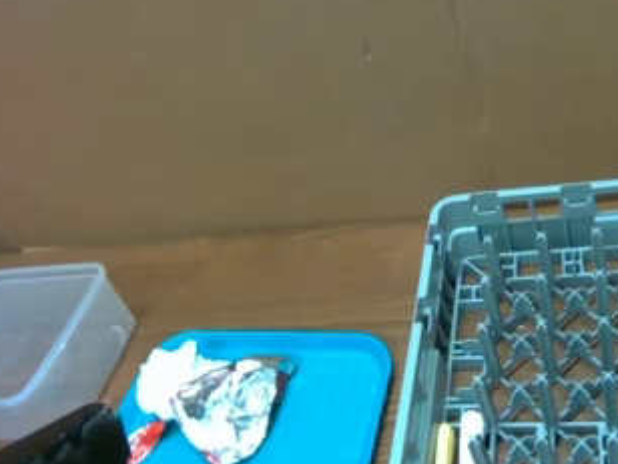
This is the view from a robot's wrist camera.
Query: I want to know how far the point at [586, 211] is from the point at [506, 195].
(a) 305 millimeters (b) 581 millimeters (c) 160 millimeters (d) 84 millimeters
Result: (d) 84 millimeters
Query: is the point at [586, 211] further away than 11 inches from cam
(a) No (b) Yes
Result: (b) Yes
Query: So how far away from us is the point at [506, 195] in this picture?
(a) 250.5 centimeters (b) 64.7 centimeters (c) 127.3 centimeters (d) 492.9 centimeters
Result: (b) 64.7 centimeters
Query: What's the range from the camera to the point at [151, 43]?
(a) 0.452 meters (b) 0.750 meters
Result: (b) 0.750 meters
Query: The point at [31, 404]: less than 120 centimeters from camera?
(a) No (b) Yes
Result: (b) Yes
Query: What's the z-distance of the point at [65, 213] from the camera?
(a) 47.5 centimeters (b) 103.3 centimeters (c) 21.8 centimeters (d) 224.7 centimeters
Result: (b) 103.3 centimeters
